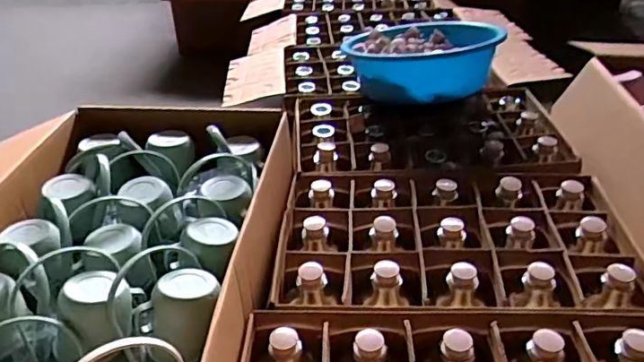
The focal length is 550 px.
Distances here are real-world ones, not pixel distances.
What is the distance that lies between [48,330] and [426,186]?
68.3 cm

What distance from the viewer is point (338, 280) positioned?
0.89 meters

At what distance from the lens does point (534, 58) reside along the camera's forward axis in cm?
156.1

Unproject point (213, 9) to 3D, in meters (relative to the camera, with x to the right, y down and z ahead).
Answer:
(-0.485, -0.771, 2.447)

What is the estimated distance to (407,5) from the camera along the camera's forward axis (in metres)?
2.07

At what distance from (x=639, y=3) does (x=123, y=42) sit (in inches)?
94.79

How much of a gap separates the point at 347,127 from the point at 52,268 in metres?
0.68

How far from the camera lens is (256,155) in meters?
1.06

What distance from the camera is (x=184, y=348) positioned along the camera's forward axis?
0.71 m

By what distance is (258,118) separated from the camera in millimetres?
1082

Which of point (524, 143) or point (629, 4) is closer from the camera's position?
point (524, 143)

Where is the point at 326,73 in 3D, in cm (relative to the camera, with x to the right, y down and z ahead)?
(1.1, -30.1, 153.3)

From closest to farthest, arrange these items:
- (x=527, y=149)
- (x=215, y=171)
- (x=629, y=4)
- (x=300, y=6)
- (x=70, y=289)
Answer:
(x=70, y=289) → (x=215, y=171) → (x=527, y=149) → (x=300, y=6) → (x=629, y=4)

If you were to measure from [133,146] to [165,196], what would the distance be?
144 millimetres

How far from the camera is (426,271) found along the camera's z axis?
0.89 m

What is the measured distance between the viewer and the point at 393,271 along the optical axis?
33.04 inches

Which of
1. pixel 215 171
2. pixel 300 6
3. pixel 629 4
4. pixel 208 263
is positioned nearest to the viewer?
pixel 208 263

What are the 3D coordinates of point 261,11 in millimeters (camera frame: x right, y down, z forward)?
(-231, -648, 2080)

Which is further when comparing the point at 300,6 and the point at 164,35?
the point at 164,35

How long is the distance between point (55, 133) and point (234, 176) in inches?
15.54

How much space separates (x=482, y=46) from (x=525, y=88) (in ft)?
0.84

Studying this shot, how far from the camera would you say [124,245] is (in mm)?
825

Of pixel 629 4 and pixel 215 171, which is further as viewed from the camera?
pixel 629 4
